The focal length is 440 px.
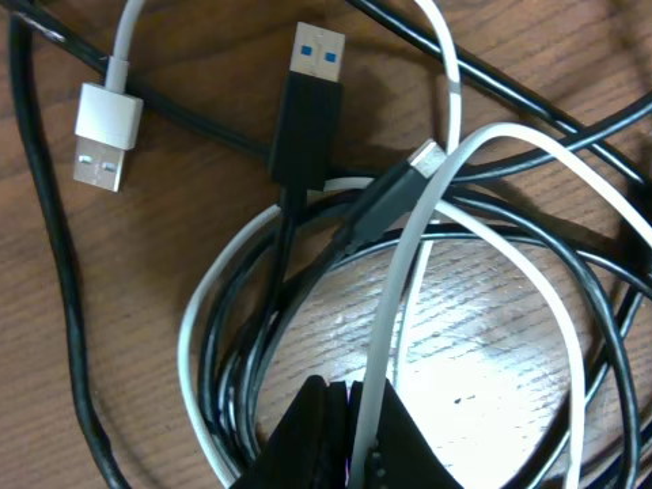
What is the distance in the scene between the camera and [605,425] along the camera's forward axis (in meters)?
0.139

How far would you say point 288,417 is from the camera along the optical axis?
0.243 ft

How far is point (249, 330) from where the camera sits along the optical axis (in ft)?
0.398

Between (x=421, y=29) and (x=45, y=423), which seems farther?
(x=45, y=423)

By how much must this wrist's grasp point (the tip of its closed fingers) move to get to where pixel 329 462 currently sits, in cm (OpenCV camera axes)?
(-0.3, 0.1, -2.5)

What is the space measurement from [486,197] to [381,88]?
0.042 m

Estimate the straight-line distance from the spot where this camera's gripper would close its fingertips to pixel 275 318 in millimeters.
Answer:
34

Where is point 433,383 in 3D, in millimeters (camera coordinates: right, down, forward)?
(34, 44, 137)

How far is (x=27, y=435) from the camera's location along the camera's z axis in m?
0.142

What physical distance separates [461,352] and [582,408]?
41mm

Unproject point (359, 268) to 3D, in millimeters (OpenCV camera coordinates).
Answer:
(10, 7, 131)

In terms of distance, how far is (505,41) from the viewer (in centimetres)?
11.9

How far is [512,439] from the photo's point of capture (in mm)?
140

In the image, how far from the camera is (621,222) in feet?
0.418

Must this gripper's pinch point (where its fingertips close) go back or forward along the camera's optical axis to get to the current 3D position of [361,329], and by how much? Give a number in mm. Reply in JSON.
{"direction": "forward", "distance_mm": 39}

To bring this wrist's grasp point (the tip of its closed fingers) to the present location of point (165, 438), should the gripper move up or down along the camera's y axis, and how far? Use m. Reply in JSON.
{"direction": "down", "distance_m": 0.027}

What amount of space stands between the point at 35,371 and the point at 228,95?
10.2cm

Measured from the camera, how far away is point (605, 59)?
0.119 m

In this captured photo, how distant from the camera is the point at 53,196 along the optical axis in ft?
0.419

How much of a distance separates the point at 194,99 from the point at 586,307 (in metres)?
0.131

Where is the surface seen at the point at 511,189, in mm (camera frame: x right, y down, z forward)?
(54, -16, 126)

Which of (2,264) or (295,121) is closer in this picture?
(295,121)

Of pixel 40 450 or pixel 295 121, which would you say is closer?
pixel 295 121

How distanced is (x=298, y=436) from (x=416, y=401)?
0.080 m
